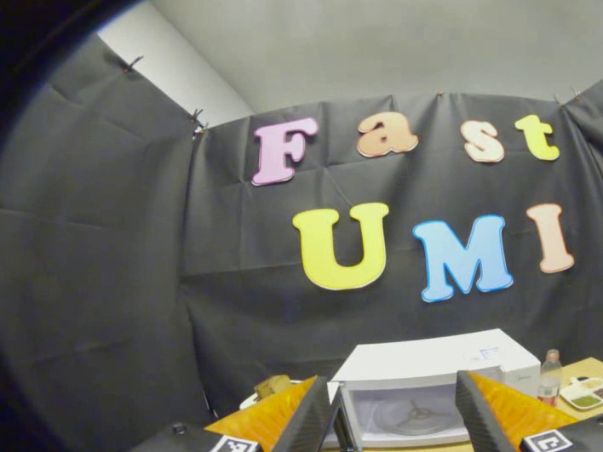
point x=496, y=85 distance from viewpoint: 179cm
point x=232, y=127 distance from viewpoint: 135cm
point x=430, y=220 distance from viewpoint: 93cm
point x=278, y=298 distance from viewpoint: 94cm
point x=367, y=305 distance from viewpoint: 88cm
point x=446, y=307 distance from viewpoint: 81cm
